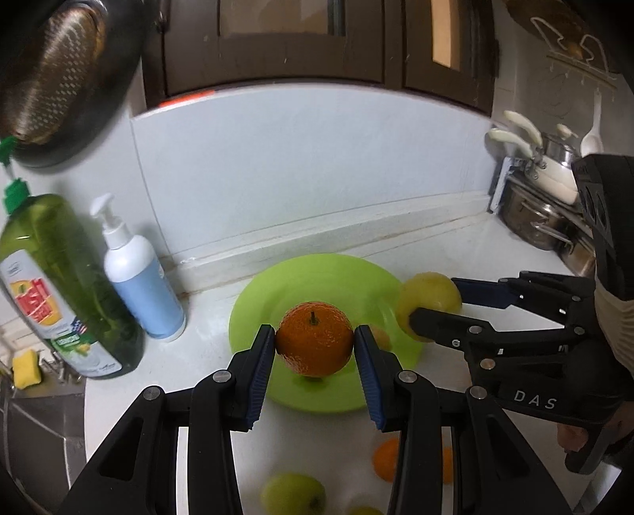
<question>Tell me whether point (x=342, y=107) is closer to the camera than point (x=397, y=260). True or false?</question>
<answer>True</answer>
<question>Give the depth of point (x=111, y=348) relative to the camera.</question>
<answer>~7.3 inches</answer>
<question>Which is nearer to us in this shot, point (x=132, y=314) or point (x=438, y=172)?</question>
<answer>Point (x=132, y=314)</answer>
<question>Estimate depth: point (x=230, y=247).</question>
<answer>~12.6 inches</answer>
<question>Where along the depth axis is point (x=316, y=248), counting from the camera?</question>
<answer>~14.4 inches</answer>
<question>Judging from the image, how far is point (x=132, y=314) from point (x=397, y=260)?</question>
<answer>~14.8 inches</answer>
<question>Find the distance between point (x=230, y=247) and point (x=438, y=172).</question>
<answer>~15.5 inches</answer>
